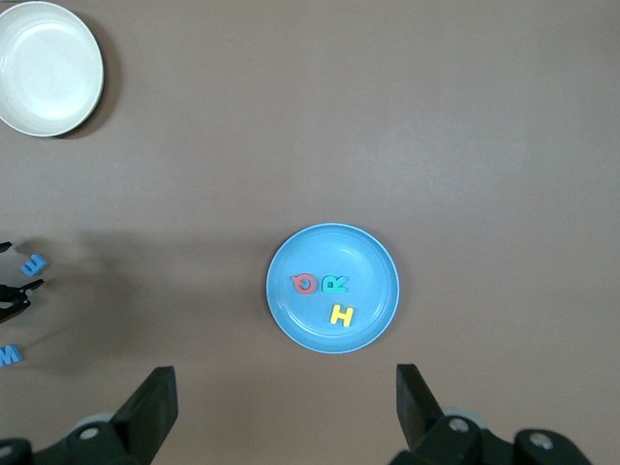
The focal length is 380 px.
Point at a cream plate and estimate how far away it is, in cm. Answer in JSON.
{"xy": [50, 55], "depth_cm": 58.2}
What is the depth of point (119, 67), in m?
0.579
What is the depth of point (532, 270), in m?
0.551
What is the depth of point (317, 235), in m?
0.563
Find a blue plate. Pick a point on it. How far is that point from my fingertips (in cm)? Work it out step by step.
Where the fingertips would meet: at (287, 370), depth ≈ 16.4 cm
Blue plate: at (332, 276), depth ≈ 57.0 cm
Ahead = object depth - fingertip depth = 57.0 - 16.4 = 40.6 cm
Right of the fingertips ≈ 4.2 cm
Down from the fingertips ≈ 0.5 cm
Straight-line distance = √(ahead² + right² + down²) = √(40.6² + 4.2² + 0.5²) = 40.8 cm
